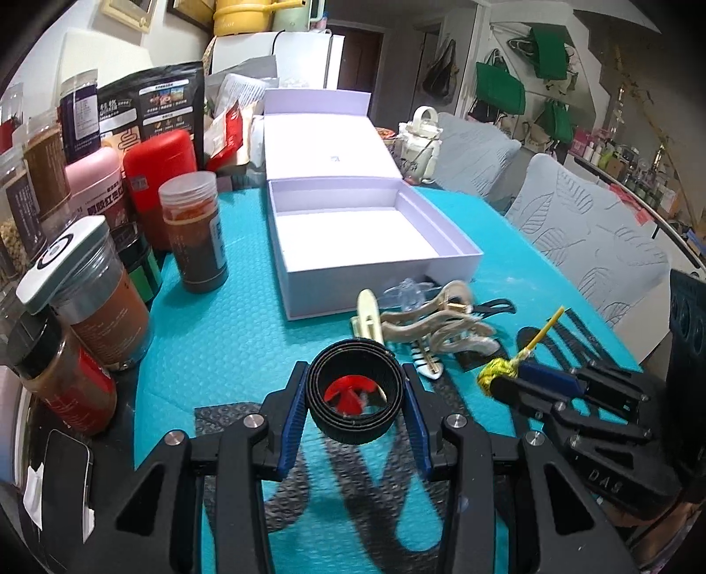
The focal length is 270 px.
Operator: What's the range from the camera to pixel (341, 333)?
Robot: I'd estimate 9.9 inches.
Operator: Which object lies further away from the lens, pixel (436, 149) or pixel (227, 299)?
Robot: Farther: pixel (436, 149)
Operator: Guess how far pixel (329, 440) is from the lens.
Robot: 7.0 inches, roughly.
